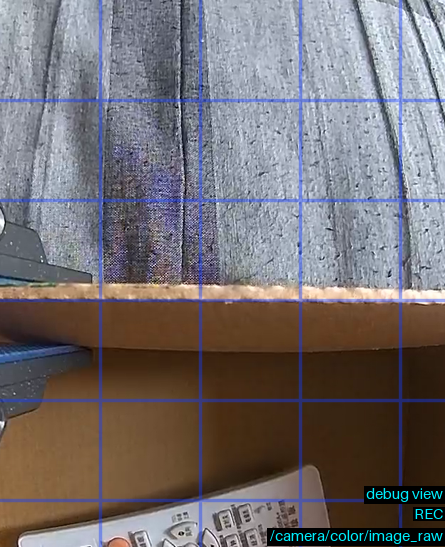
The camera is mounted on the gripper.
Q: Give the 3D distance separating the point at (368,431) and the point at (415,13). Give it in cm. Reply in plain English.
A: The 3D distance between the point at (368,431) and the point at (415,13) comes to 29.8 cm.
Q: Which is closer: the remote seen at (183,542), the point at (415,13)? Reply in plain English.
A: Looking at the remote seen at (183,542) and the point at (415,13), the camera sits closer to the remote seen at (183,542).
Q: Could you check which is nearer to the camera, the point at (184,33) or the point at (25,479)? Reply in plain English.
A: Comparing how far the point at (184,33) and the point at (25,479) are from the camera, the nearer is the point at (25,479).
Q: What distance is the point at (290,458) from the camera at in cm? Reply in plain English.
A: The point at (290,458) is at a depth of 19.1 cm.
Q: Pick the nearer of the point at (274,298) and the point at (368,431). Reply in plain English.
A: Looking at the point at (274,298) and the point at (368,431), the camera sits closer to the point at (274,298).
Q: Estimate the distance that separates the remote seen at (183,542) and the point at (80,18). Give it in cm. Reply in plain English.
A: The direct distance between the remote seen at (183,542) and the point at (80,18) works out to 27.5 cm.
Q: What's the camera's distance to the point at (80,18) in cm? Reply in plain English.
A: From where the picture was taken, the point at (80,18) is about 21.4 cm away.
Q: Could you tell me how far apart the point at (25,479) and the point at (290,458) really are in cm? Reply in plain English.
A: The segment joining the point at (25,479) and the point at (290,458) has a length of 12.4 cm.
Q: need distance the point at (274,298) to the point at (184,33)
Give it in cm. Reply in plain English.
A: A string stretched from the point at (274,298) to the point at (184,33) would measure 20.2 cm.
